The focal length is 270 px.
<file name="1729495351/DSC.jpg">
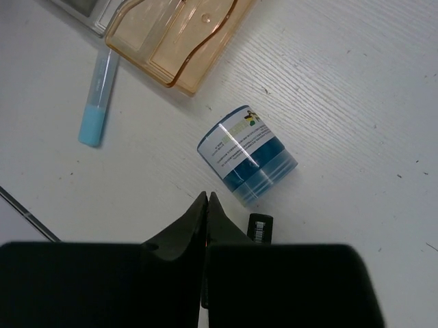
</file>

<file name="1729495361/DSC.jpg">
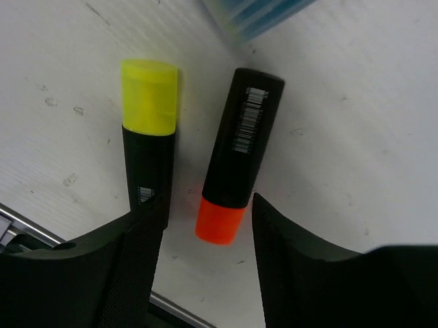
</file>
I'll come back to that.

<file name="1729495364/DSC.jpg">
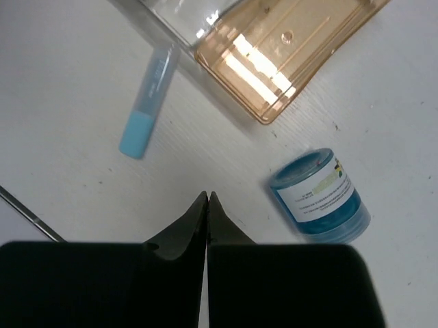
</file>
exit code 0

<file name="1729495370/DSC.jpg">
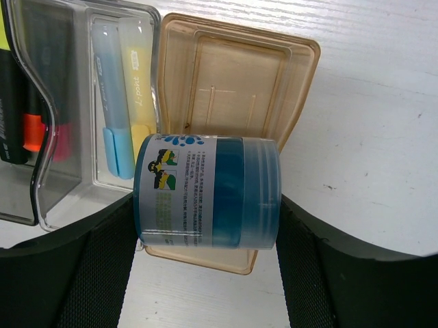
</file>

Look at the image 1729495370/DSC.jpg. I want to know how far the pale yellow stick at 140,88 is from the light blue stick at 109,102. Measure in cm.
2.6

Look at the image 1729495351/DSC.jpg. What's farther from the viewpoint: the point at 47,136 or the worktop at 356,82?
point at 47,136

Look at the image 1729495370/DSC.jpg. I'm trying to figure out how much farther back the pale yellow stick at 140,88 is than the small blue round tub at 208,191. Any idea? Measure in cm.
7.3

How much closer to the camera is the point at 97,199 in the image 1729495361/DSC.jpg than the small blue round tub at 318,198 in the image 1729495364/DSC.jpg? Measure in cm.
3.6

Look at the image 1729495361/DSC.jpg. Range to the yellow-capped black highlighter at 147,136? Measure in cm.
13.3

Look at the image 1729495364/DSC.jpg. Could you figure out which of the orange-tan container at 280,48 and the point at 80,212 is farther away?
point at 80,212

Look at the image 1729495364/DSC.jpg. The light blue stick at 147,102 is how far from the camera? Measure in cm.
26.1

